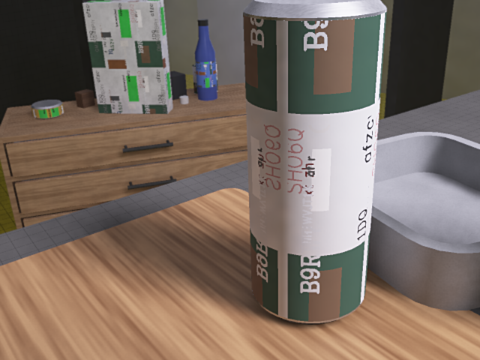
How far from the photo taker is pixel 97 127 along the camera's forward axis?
139.5 cm

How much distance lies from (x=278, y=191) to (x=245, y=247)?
0.09 meters

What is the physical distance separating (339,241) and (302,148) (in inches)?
1.71

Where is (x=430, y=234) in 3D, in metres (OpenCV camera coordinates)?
(0.105, 0.030, 0.292)

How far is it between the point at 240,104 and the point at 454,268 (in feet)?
4.38

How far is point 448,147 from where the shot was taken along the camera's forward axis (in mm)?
353

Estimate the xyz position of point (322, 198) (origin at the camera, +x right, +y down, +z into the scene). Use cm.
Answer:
(3.1, 0.7, 20.2)

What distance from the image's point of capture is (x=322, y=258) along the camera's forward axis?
0.698ft

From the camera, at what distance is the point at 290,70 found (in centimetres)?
18.4

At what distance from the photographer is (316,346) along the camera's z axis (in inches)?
8.63

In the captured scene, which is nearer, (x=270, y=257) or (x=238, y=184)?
(x=270, y=257)

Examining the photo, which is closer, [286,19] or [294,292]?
[286,19]

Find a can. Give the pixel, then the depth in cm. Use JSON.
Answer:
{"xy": [311, 151], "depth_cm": 19.4}

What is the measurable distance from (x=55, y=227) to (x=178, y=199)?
7.9 cm

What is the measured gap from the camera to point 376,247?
0.26 m

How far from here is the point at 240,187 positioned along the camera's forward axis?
365 mm

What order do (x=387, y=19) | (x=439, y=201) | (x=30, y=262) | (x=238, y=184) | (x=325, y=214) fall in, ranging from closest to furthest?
1. (x=325, y=214)
2. (x=30, y=262)
3. (x=439, y=201)
4. (x=238, y=184)
5. (x=387, y=19)

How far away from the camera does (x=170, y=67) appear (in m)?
4.44
